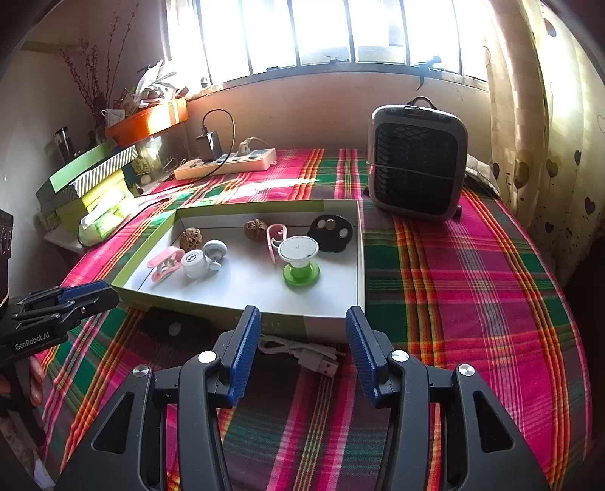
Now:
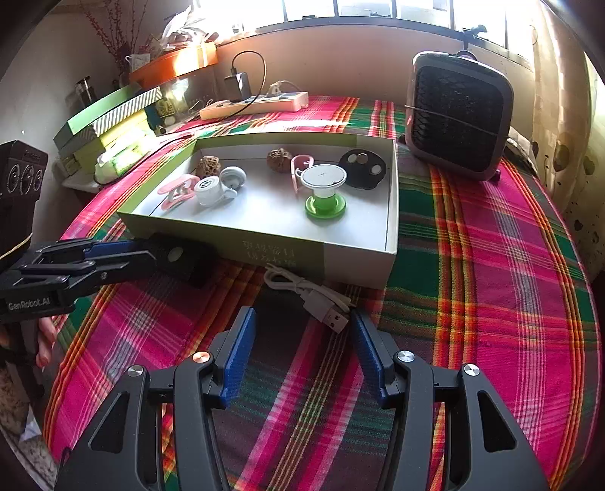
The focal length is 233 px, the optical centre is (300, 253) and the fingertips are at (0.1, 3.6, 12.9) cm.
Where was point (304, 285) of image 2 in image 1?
[295, 346]
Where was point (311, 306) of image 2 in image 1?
[305, 361]
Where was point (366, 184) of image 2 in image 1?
[335, 247]
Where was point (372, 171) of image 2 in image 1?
[340, 235]
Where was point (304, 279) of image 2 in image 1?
[294, 341]
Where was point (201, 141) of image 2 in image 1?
[181, 211]
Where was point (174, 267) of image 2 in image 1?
[174, 339]
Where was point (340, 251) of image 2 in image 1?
[318, 321]
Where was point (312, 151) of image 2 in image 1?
[284, 219]
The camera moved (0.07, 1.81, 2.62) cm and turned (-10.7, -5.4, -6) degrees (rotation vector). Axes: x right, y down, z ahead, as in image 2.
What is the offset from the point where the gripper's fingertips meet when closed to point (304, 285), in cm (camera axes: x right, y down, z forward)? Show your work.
Same point in image 1: (295, 346)
Lens distortion: too large to triangulate
Depth ≈ 13.3 cm
Right of the camera = (x − centre x) × depth / focal length = (304 − 300) × 13.3 / 233 = 0.2 cm
Down from the camera = (y − centre y) × depth / focal length = (285 − 253) × 13.3 / 233 = 1.8 cm
Offset = (right, down, depth) − fingertips = (0.2, 1.8, 13.3) − (0.1, 3.6, 12.9) = (0.1, -1.8, 0.4) cm
Between the fingers? maybe
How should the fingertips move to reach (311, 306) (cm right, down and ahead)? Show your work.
Same point in image 1: (305, 361)
Lens distortion: too large to triangulate
Depth ≈ 12.9 cm
Right of the camera = (x − centre x) × depth / focal length = (311 − 300) × 12.9 / 233 = 0.6 cm
Down from the camera = (y − centre y) × depth / focal length = (306 − 253) × 12.9 / 233 = 2.9 cm
Offset = (right, down, depth) − fingertips = (0.6, 2.9, 12.9) − (0.1, 3.6, 12.9) = (0.5, -0.7, 0.0) cm
Between the fingers? yes
